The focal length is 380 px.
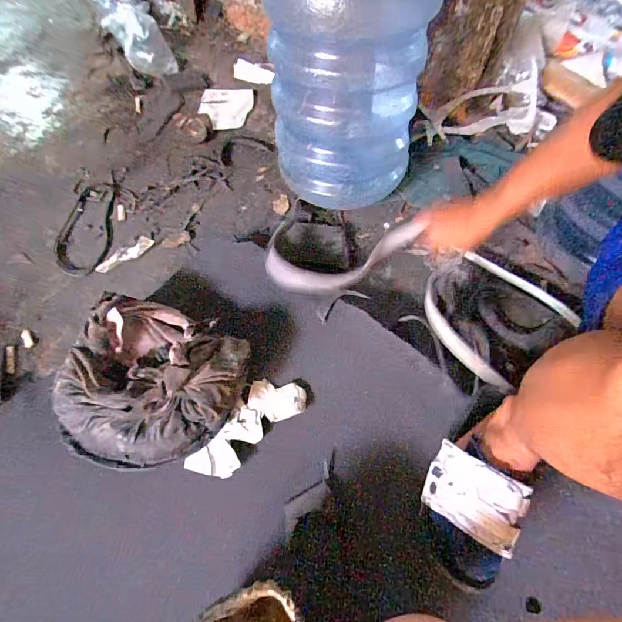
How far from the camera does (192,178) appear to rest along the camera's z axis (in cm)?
83.1

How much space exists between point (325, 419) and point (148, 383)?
24.3 centimetres

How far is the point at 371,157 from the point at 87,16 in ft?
3.734

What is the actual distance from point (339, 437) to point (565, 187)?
40.9 cm

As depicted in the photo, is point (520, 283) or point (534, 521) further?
point (520, 283)

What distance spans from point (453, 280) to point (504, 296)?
0.090 meters

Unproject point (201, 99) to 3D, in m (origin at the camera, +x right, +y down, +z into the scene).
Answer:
(-0.286, -0.547, 1.015)

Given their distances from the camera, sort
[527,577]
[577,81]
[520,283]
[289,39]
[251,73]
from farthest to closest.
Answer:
[251,73], [577,81], [520,283], [289,39], [527,577]

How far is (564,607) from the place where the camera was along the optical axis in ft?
1.276

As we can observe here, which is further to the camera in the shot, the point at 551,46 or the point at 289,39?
the point at 551,46

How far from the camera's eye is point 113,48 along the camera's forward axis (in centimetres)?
112.3

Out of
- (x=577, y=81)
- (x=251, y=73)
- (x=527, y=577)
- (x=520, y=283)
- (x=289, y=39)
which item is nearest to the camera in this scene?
(x=527, y=577)

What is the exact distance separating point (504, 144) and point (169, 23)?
106.1 cm

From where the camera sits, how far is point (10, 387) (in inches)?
21.97

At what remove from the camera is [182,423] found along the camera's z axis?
0.474 m

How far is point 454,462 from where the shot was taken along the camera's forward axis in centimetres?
44.8

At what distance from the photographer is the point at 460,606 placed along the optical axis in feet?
1.326

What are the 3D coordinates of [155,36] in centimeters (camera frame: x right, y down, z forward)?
(-42.5, -75.0, 107.5)

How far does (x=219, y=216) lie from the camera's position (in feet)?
2.545

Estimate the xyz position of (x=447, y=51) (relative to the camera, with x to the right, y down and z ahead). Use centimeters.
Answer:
(27.7, -52.7, 80.9)

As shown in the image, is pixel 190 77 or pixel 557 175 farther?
pixel 190 77

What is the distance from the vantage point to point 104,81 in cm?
103.8
